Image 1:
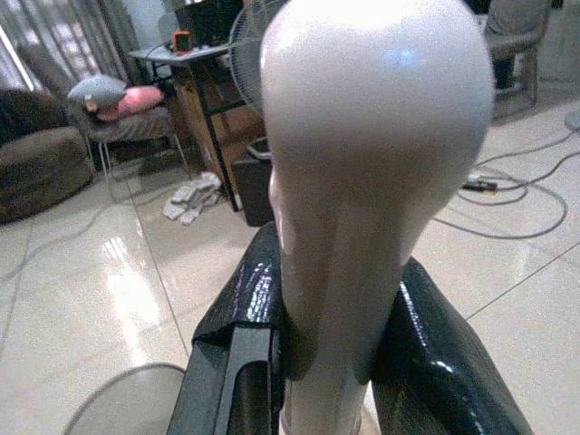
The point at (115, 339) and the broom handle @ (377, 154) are 1.191 meters apart.
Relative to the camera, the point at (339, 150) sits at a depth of 0.055 meters.
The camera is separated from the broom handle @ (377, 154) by 0.055 meters.
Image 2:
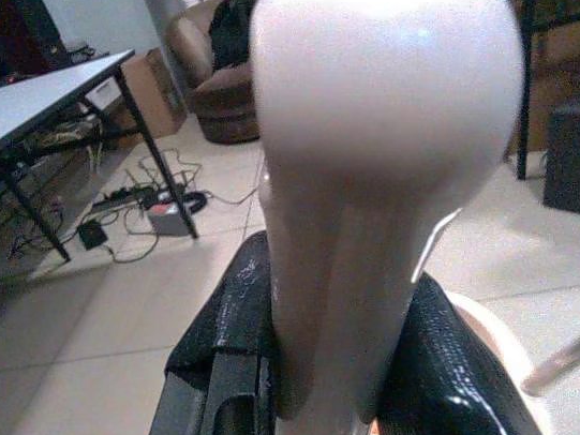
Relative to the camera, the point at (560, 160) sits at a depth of 1.052 meters.
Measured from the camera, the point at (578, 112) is 0.974 meters away.
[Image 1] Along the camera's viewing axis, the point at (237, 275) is 0.069 meters out.
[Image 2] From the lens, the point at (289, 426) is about 0.078 meters away.
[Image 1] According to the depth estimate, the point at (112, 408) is 0.659 meters from the camera.
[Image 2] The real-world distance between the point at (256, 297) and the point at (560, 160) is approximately 1.193 meters.
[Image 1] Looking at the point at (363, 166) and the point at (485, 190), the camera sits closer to the point at (363, 166).
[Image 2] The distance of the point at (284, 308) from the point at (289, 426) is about 0.031 meters.
